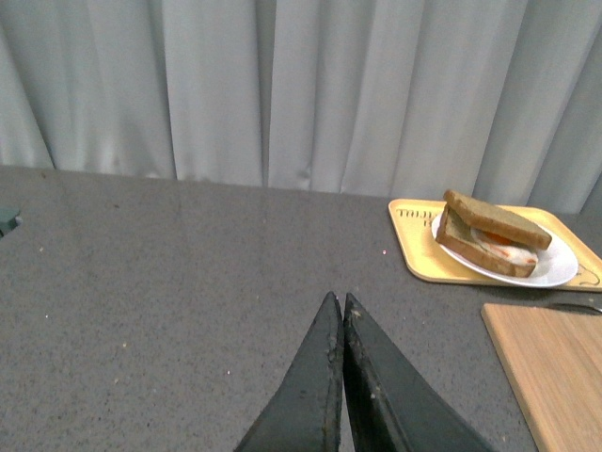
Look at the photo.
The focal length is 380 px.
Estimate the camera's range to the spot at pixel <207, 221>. Around 63 centimeters.
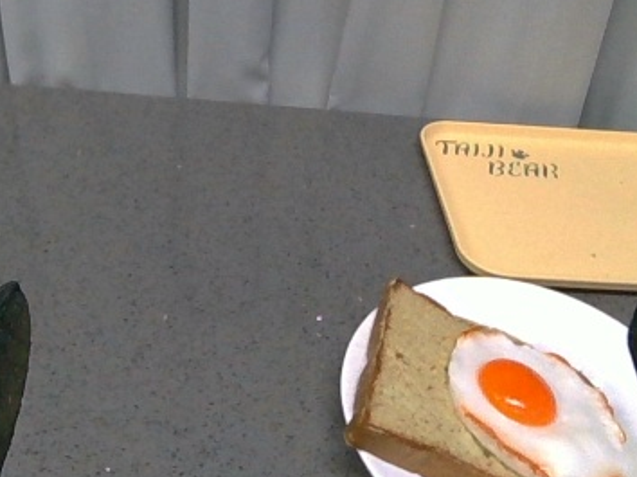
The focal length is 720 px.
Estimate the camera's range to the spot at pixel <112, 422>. Around 40 centimeters.
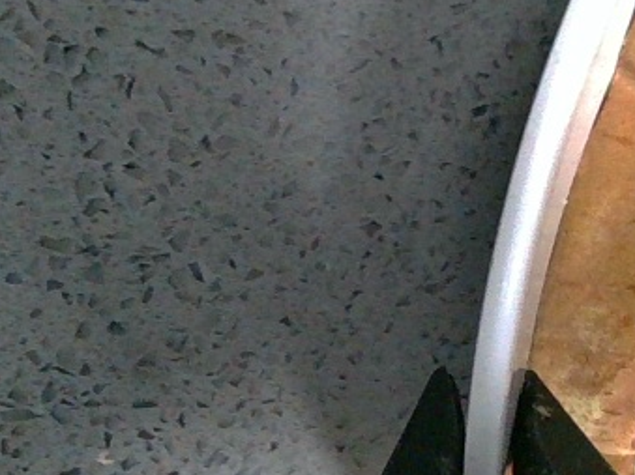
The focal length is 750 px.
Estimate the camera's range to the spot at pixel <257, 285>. Around 11 centimeters.
